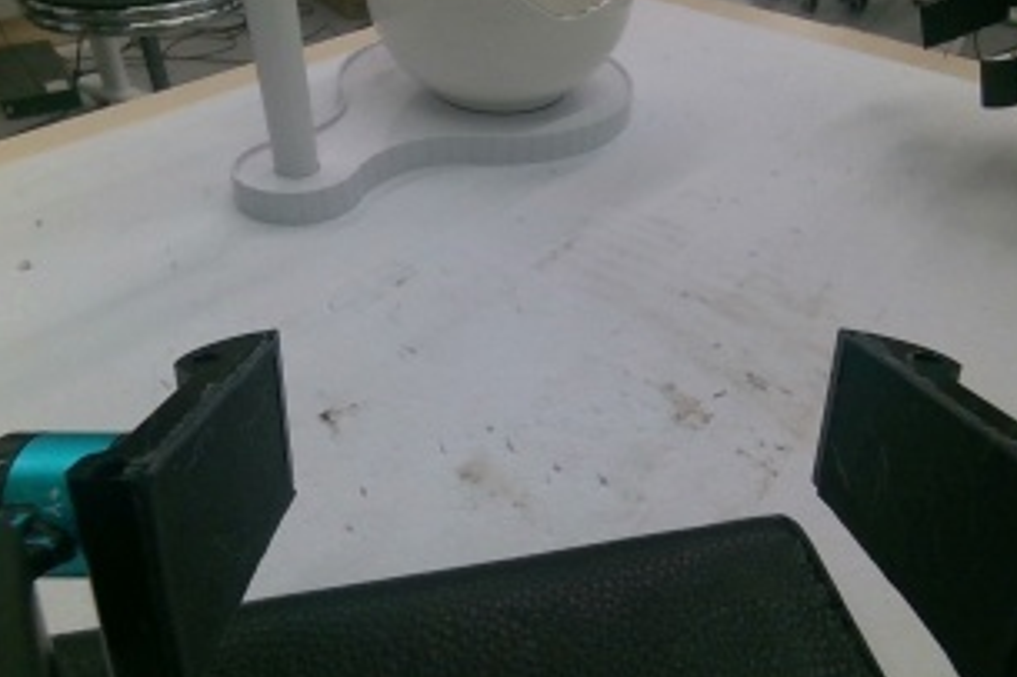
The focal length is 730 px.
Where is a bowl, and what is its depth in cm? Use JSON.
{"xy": [498, 31], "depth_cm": 32.6}
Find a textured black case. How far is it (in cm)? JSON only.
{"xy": [658, 648], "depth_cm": 15.9}
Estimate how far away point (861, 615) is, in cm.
18.6
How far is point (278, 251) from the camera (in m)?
0.30
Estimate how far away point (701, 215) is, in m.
0.34
